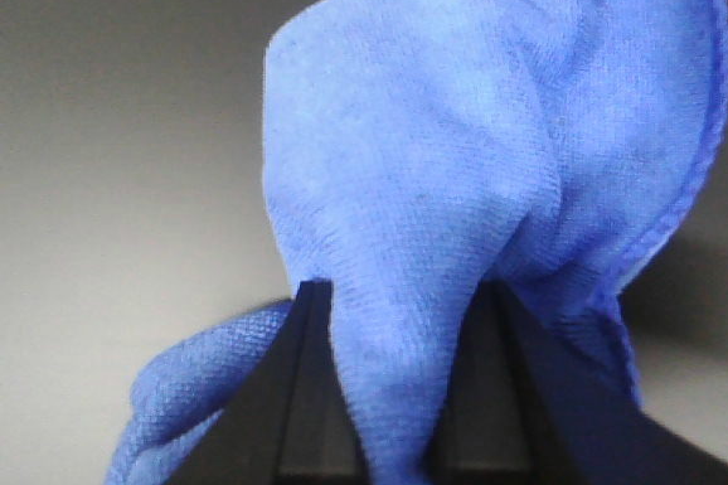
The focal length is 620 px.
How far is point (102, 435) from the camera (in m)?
0.163
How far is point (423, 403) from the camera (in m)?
0.085
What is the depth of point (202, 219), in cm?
15.6
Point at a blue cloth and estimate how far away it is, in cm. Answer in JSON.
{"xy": [499, 107], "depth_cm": 11.4}
